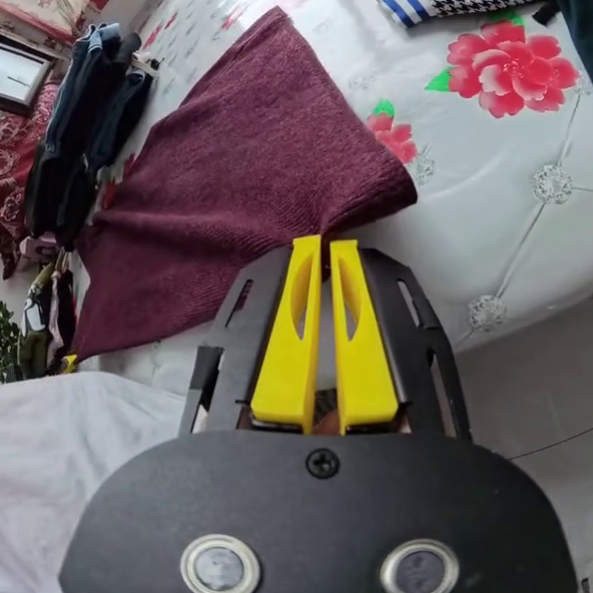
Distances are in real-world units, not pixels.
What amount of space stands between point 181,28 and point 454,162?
0.99m

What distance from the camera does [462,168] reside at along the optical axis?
0.666ft

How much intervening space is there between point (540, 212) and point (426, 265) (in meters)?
0.11

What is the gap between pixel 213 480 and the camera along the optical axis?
49mm

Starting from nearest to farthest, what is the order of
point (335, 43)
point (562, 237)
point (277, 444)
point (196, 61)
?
point (277, 444) < point (562, 237) < point (335, 43) < point (196, 61)

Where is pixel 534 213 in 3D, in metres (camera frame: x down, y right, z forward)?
(-0.058, 0.190, 0.168)

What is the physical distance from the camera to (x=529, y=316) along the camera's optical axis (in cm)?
18.1

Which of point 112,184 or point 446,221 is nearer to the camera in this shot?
point 446,221

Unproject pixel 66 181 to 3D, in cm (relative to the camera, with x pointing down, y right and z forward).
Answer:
(-38.2, -87.6, 79.2)

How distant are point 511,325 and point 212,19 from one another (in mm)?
895

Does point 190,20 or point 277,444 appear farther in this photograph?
point 190,20

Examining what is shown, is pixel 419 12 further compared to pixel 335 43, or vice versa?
pixel 335 43

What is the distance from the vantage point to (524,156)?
16.8 centimetres

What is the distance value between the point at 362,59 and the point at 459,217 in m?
0.23

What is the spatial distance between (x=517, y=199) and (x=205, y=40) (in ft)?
2.47

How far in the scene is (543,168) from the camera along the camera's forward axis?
158 millimetres

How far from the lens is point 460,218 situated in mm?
207

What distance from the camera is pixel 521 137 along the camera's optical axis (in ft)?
0.55

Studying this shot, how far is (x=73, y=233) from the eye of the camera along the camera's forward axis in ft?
3.12

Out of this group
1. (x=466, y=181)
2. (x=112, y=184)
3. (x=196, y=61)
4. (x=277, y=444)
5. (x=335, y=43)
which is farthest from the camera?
(x=112, y=184)

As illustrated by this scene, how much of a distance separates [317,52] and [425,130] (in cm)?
21.7

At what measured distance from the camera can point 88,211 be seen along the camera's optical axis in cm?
91.5

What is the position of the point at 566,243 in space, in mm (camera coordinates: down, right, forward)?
(-30, 209, 152)
